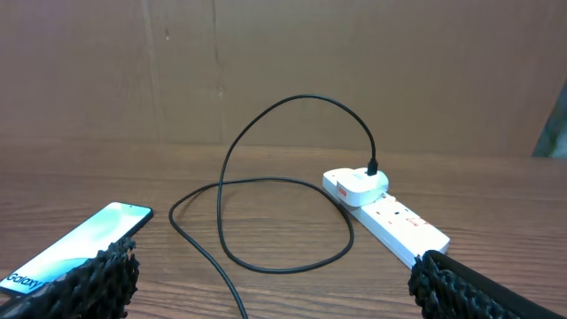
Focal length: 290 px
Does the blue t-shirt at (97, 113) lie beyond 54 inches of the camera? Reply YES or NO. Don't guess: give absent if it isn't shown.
absent
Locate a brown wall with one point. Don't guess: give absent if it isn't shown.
(283, 61)
